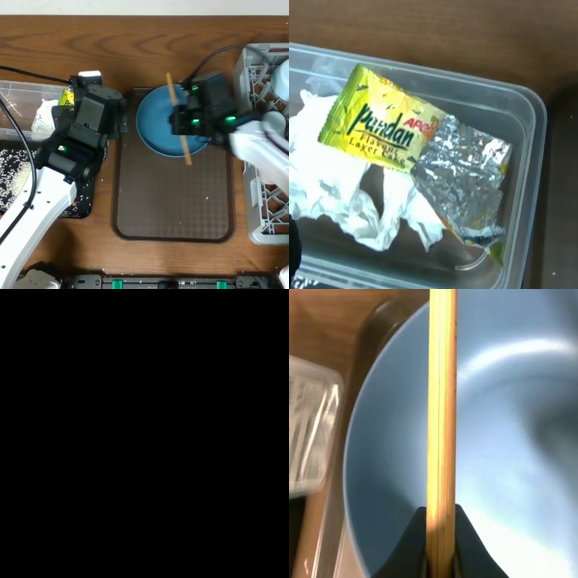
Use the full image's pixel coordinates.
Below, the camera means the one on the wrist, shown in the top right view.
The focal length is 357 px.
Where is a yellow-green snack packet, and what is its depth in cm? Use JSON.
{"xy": [384, 122], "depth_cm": 24.2}
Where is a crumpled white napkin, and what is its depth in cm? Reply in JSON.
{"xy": [329, 183], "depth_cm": 25.4}
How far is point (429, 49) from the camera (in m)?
0.351
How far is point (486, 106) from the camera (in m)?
0.243
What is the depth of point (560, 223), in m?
0.278
